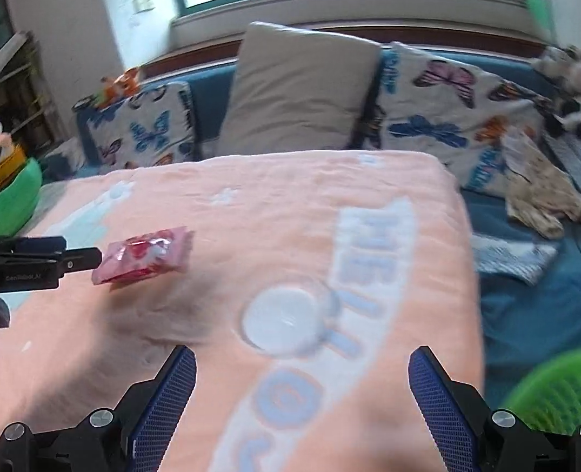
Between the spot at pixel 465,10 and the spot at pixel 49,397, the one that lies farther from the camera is the spot at pixel 465,10.
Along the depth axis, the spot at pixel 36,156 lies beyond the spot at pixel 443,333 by 1315 mm.
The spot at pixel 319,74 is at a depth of 1023 mm.
